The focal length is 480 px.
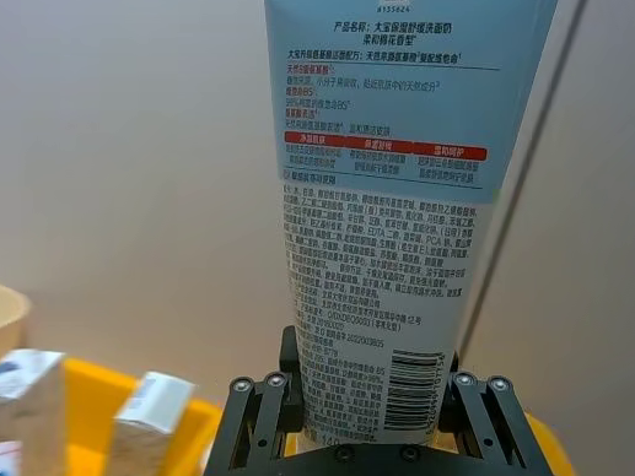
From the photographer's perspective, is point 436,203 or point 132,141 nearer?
point 436,203

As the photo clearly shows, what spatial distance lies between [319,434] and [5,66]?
1.490 feet

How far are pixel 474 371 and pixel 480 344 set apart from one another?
26 mm

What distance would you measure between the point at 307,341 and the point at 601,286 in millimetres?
337

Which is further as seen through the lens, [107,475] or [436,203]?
[107,475]

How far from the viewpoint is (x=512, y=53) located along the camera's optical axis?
0.088 meters

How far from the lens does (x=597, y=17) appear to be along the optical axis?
0.350 metres

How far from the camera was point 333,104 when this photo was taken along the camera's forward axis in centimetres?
10.7

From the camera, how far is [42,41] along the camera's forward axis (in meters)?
0.427

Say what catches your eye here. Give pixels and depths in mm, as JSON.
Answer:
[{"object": "tube", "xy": [402, 199], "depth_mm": 113}]

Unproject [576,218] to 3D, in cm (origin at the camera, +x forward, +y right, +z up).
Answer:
(37.7, 20.8, 1.5)

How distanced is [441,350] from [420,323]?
11mm

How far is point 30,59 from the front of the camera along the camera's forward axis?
0.433 m

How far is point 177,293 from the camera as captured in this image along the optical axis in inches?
17.71

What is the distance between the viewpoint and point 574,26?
1.160ft

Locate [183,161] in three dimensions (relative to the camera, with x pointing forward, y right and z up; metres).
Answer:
(0.425, -0.116, 0.067)

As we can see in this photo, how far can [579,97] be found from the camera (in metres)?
0.361

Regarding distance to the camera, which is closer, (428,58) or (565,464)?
(428,58)
